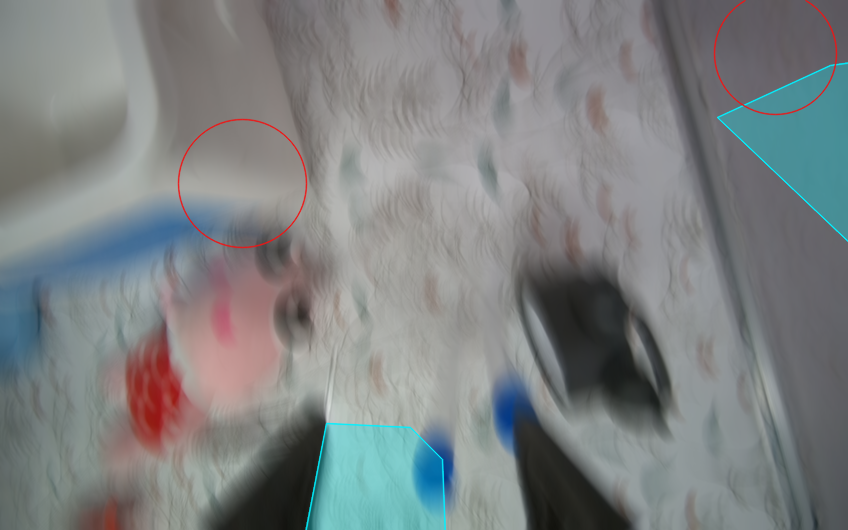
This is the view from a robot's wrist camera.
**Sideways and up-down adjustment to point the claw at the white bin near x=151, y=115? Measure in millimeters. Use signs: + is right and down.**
-101, -82

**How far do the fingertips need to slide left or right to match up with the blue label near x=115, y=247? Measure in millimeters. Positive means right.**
-225

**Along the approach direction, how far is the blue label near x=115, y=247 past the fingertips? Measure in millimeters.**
140

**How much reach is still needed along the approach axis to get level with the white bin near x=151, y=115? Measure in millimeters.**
63

